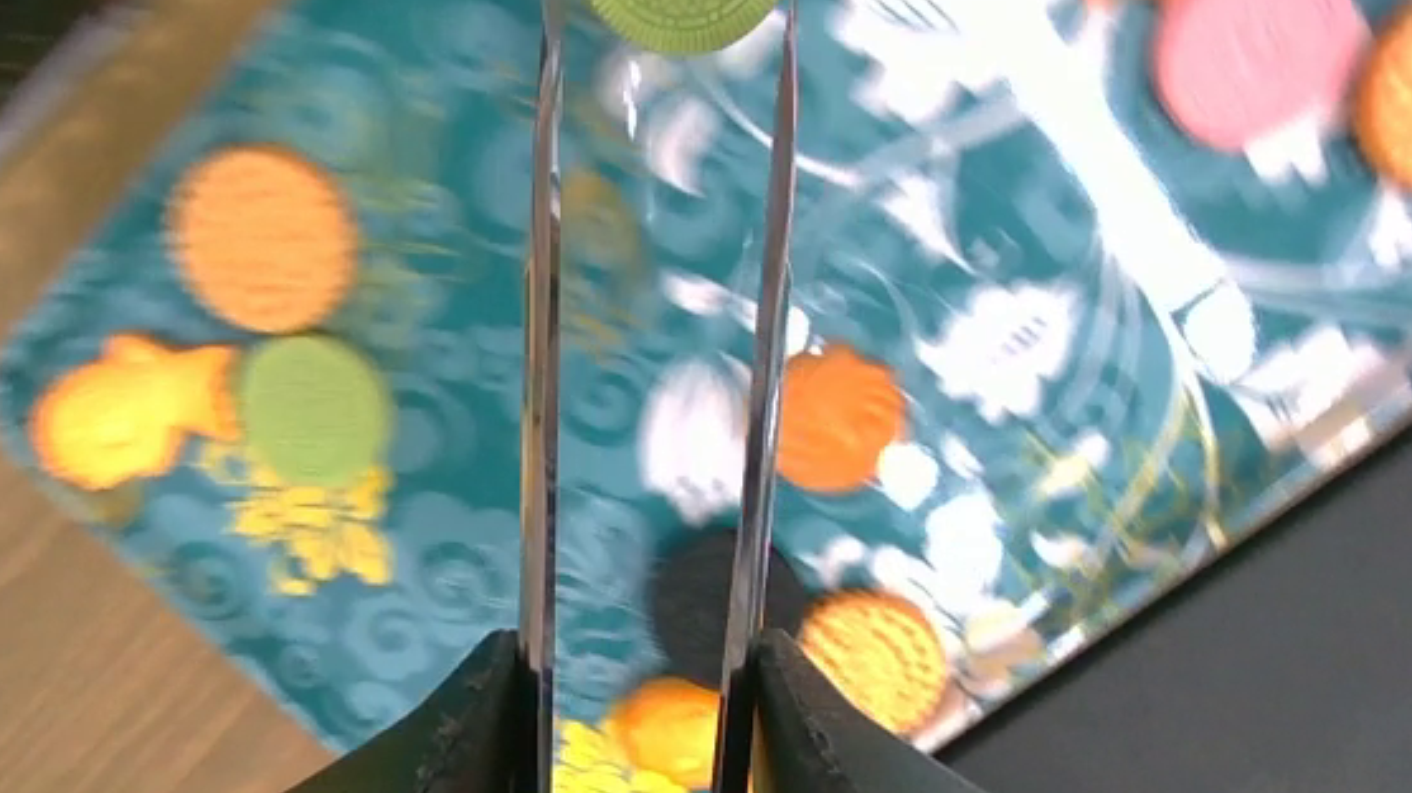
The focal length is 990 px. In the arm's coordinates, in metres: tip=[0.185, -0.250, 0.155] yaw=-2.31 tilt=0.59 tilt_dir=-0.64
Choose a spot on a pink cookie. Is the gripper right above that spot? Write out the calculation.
Pink cookie: pixel (1263, 34)
Spot straight below the gripper: (677, 453)
Gap right in the picture: about 0.141 m
Gap up in the picture: about 0.105 m
Picture right, in the arm's axes = (cos(yaw), sin(yaw)) = (cos(-2.31), sin(-2.31)) = (-0.674, -0.739)
Picture up, in the arm's axes = (-sin(yaw), cos(yaw)) = (0.739, -0.674)
Move = gap right * picture right + gap up * picture up = 0.141 * (-0.674, -0.739) + 0.105 * (0.739, -0.674) = (-0.017, -0.175) m
Target = tip + move = (0.185, -0.250) + (-0.017, -0.175) = (0.168, -0.425) m
Distance to move = sqrt((-0.017)^2 + (-0.175)^2) = 0.176 m
Lined up (within 0.02 m)? 0.176 >= 0.02, so no
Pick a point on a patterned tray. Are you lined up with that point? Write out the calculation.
Patterned tray: pixel (1129, 386)
Spot straight below the gripper: (677, 453)
Gap right in the picture: about 0.124 m
Gap up in the picture: about 0.020 m
Picture right, in the arm's axes = (cos(yaw), sin(yaw)) = (cos(-2.31), sin(-2.31)) = (-0.674, -0.739)
Picture up, in the arm's axes = (-sin(yaw), cos(yaw)) = (0.739, -0.674)
Move = gap right * picture right + gap up * picture up = 0.124 * (-0.674, -0.739) + 0.020 * (0.739, -0.674) = (-0.069, -0.105) m
Target = tip + move = (0.185, -0.250) + (-0.069, -0.105) = (0.116, -0.355) m
Distance to move = sqrt((-0.069)^2 + (-0.105)^2) = 0.126 m
Lined up (within 0.02 m)? 0.126 >= 0.02, so no
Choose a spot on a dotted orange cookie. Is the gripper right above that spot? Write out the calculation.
Dotted orange cookie: pixel (262, 221)
Spot straight below the gripper: (677, 453)
Gap right in the picture: about -0.109 m
Gap up in the picture: about 0.064 m
Picture right, in the arm's axes = (cos(yaw), sin(yaw)) = (cos(-2.31), sin(-2.31)) = (-0.674, -0.739)
Picture up, in the arm's axes = (-sin(yaw), cos(yaw)) = (0.739, -0.674)
Move = gap right * picture right + gap up * picture up = -0.109 * (-0.674, -0.739) + 0.064 * (0.739, -0.674) = (0.121, 0.037) m
Target = tip + move = (0.185, -0.250) + (0.121, 0.037) = (0.306, -0.213) m
Distance to move = sqrt(0.121^2 + 0.037^2) = 0.127 m
Lined up (within 0.02 m)? 0.127 >= 0.02, so no
